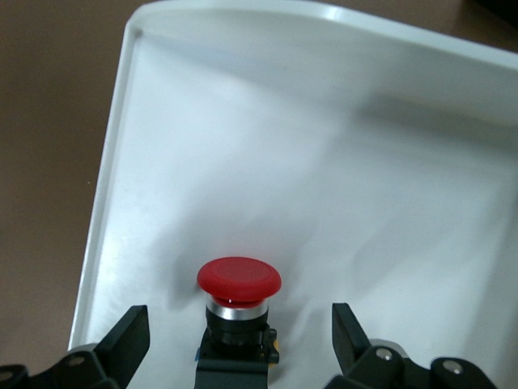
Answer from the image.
Measured along its longest side, the red cap is about 4.9 centimetres.
